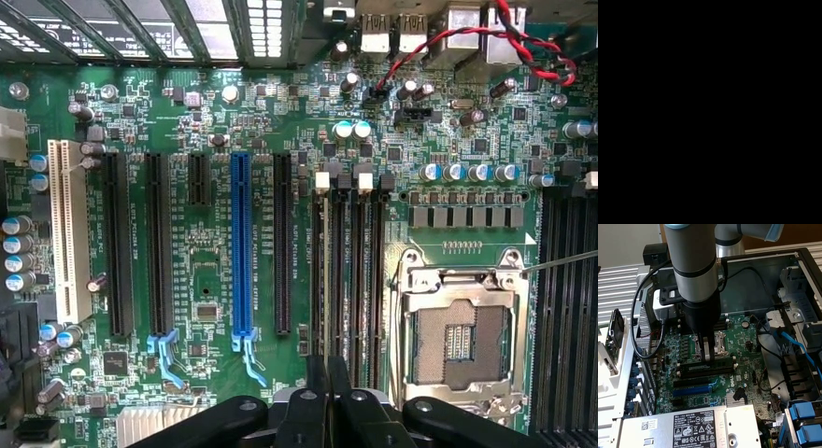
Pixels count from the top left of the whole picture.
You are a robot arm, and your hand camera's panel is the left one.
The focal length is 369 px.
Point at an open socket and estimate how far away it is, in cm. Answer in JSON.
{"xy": [463, 340], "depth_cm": 20.0}
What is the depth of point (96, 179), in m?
0.182
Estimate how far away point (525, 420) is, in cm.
20.8
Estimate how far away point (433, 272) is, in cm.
19.5
